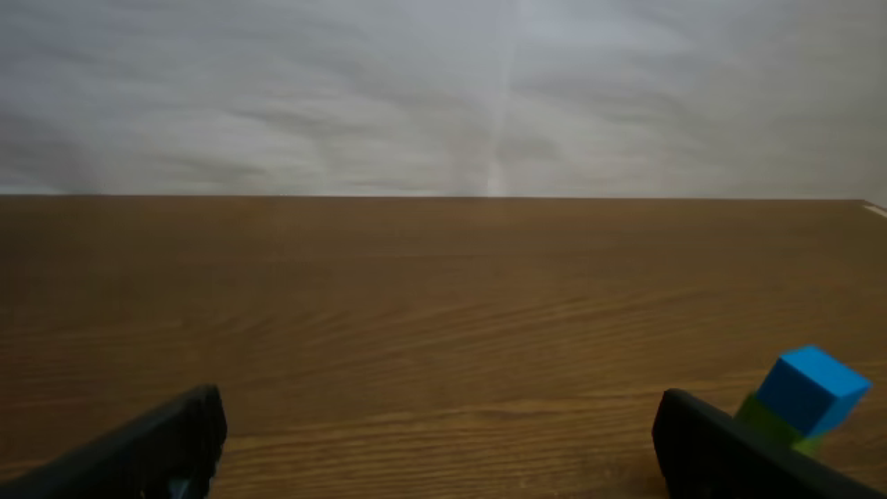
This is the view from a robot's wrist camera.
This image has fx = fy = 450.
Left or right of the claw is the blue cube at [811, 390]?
Right.

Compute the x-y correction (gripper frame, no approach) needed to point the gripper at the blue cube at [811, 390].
Right: 17.7 cm, then down: 8.2 cm.

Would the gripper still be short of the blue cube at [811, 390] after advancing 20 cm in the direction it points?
No.

